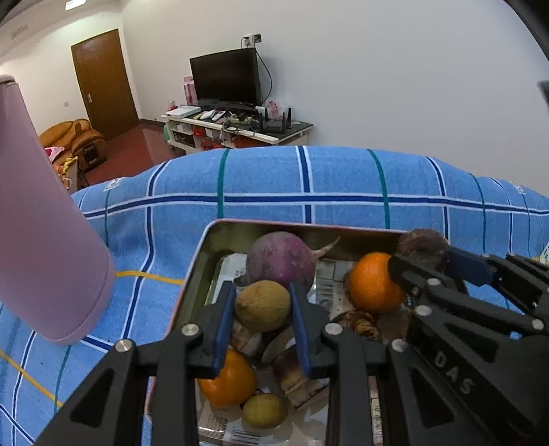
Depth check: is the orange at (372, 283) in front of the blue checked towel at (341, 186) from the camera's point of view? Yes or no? yes
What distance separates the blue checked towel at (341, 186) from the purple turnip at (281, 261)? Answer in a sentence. Measured in 3D, the distance from the blue checked towel at (341, 186) to the purple turnip at (281, 261) is 10.3 cm.
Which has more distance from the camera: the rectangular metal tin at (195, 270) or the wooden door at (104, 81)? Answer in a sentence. Between the wooden door at (104, 81) and the rectangular metal tin at (195, 270), the one lying at greater depth is the wooden door.
